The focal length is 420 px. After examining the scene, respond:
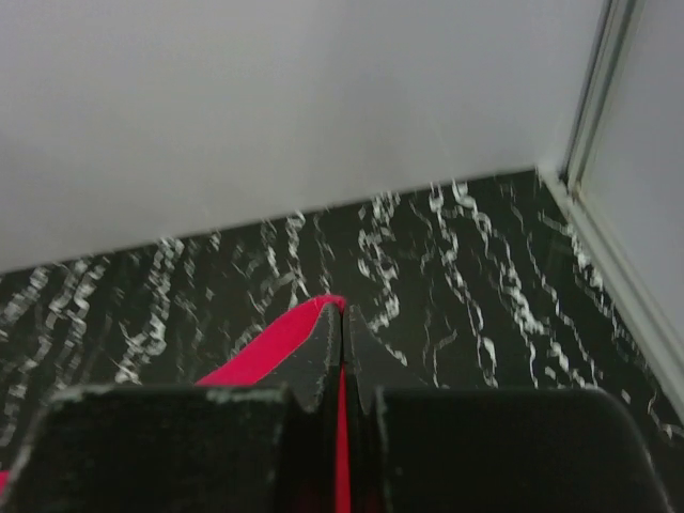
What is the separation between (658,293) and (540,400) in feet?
1.788

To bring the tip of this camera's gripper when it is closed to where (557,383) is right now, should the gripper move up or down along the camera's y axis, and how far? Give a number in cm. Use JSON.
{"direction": "down", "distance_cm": 10.7}

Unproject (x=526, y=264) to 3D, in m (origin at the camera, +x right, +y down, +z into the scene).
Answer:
(0.227, 0.004, 0.527)

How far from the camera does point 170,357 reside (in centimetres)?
54.8

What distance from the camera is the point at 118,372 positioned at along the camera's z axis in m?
0.550

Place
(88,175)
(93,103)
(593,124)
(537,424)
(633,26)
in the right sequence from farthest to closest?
1. (88,175)
2. (593,124)
3. (93,103)
4. (633,26)
5. (537,424)

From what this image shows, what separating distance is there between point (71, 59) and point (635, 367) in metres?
0.690

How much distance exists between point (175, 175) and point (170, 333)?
224 mm

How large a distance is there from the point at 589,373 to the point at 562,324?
6.0 cm

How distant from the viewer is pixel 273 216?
26.67 inches

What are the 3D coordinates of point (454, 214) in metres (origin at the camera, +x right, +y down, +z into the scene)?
(0.156, -0.068, 0.603)

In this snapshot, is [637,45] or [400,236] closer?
[637,45]

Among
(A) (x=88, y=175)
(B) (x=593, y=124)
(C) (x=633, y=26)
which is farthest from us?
(A) (x=88, y=175)

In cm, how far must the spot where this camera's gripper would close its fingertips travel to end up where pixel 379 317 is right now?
37.8

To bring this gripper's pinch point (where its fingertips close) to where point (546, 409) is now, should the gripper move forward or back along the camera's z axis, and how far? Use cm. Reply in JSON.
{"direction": "back", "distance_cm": 11.6}

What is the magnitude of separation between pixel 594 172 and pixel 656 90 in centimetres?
16.2

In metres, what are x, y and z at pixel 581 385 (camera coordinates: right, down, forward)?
(0.241, 0.127, 0.424)

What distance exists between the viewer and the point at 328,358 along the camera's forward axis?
0.322ft

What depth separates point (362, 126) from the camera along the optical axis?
56.2 cm

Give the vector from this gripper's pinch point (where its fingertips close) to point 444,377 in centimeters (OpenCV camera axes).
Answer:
(10.9, 10.9, 30.9)

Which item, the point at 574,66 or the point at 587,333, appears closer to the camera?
the point at 587,333

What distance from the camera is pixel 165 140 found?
1.809 feet

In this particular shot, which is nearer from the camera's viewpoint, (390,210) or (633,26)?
(633,26)

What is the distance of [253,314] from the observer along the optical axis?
1.851ft

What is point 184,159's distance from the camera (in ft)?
1.898

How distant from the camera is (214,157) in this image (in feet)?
1.902

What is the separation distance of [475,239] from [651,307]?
0.695 feet
